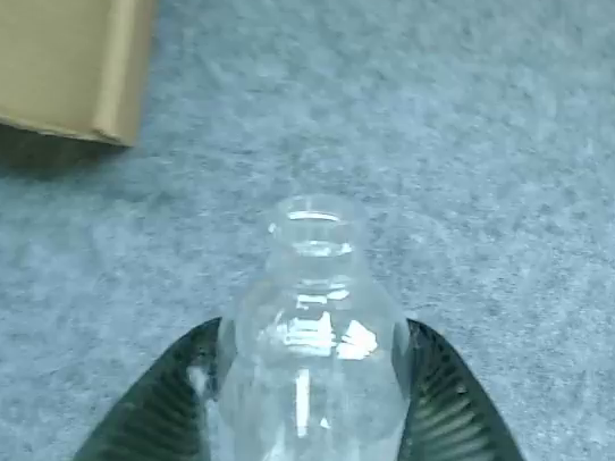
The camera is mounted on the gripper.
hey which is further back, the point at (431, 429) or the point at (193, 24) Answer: The point at (193, 24).
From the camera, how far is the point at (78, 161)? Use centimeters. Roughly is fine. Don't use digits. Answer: Twenty-one centimetres.
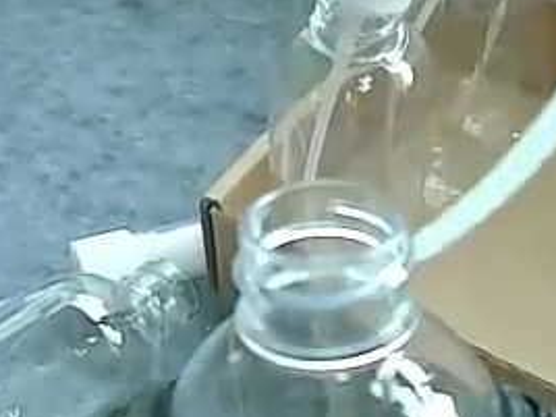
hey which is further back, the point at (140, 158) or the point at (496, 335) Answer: The point at (140, 158).
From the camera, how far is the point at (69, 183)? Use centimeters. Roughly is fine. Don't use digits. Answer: Thirty-two centimetres.
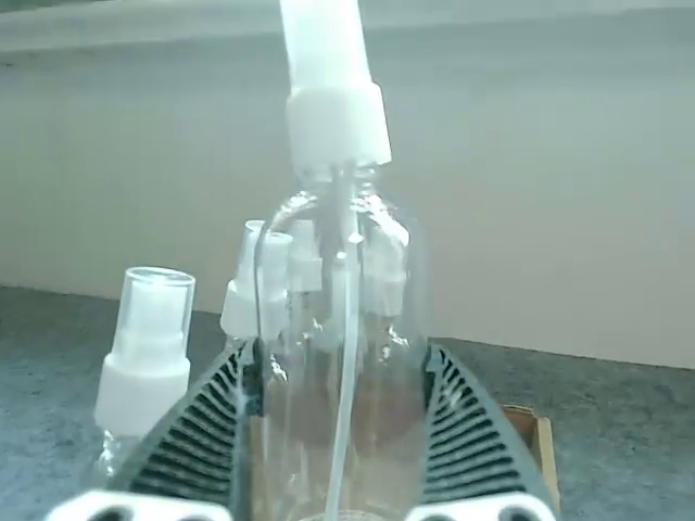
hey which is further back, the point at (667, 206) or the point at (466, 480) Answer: The point at (667, 206).
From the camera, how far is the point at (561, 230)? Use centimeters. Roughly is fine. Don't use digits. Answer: Thirty-six centimetres.
